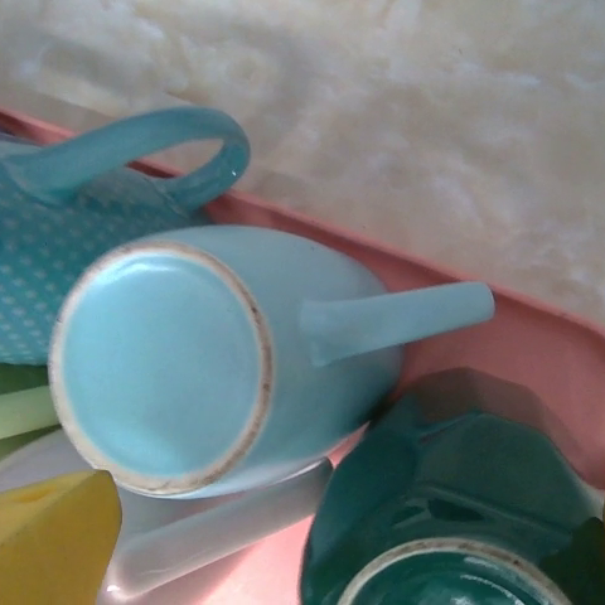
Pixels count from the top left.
If the upside-down light blue mug at (170, 366) and the upside-down dark green mug at (460, 504) were both pushed leftward across the camera's view, which of the upside-down dark green mug at (460, 504) or the upside-down light blue mug at (170, 366) would be in the lead?

the upside-down light blue mug

Which of the dotted teal mug at (32, 241) or the upside-down light blue mug at (170, 366) could be slid right, as the camera sees it, without getting any closer to the other?

the upside-down light blue mug

Does the dotted teal mug at (32, 241) appear somewhere other than left of the photo's centre?

no

